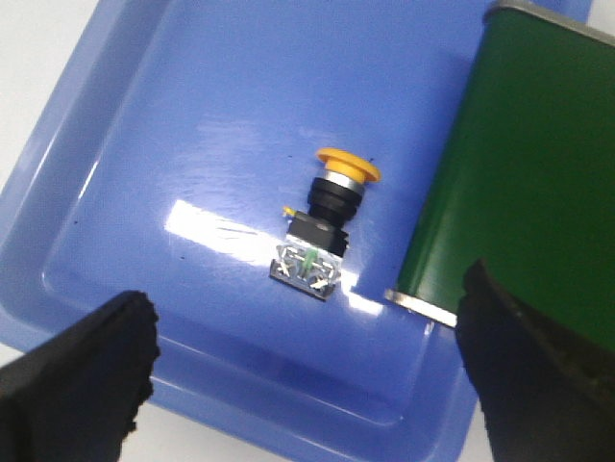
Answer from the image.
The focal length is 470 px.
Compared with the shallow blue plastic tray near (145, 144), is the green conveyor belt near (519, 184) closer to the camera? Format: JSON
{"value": true}

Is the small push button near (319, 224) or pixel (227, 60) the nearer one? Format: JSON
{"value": "small push button near (319, 224)"}

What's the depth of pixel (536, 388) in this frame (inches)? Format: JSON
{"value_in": 3.4}

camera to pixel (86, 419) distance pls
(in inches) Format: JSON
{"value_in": 3.3}

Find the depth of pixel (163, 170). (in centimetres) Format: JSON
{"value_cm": 27.5}

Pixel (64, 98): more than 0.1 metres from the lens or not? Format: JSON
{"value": true}

